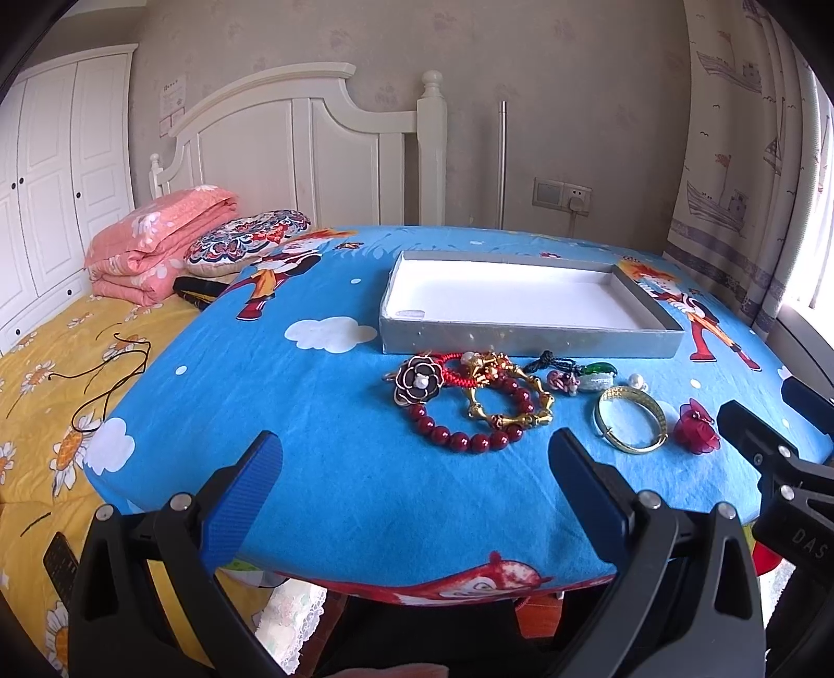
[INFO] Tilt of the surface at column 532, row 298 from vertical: 88 deg
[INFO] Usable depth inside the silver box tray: 2.9 cm
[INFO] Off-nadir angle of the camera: 56 deg
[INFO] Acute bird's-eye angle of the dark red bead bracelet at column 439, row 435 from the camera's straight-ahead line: 70 deg
